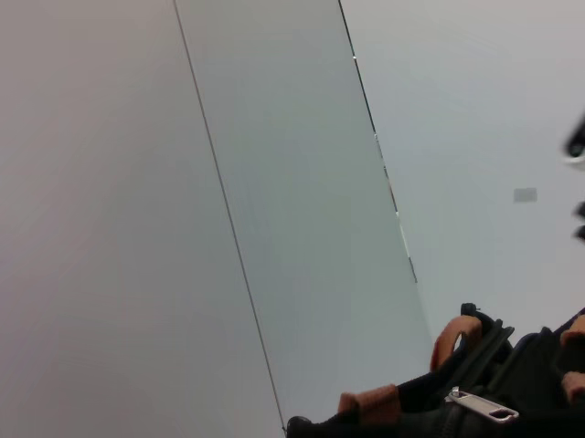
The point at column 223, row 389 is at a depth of 0.535 m.
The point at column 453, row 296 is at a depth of 0.902 m.
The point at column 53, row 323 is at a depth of 0.422 m.
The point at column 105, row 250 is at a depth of 0.475 m.
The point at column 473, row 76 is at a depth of 0.859 m.
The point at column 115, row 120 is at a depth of 0.520 m.
